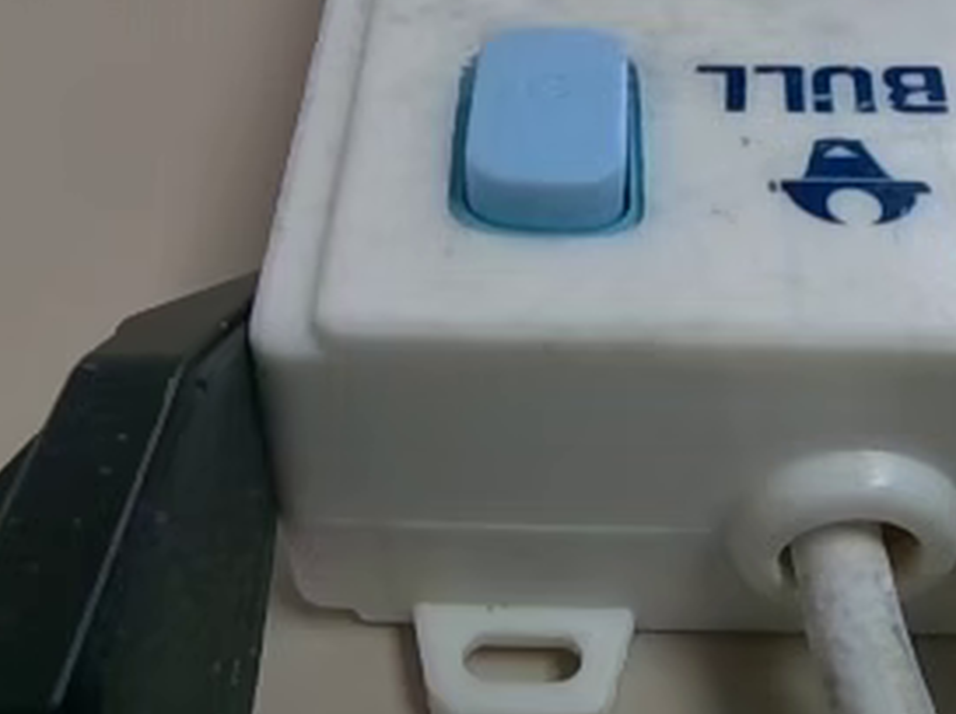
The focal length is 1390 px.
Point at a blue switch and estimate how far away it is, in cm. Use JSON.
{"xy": [548, 166], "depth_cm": 9.0}
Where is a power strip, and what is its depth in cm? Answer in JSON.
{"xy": [695, 246], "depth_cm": 9.0}
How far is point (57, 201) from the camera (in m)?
0.136
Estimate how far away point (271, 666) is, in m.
0.102
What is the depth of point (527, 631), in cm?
10.0
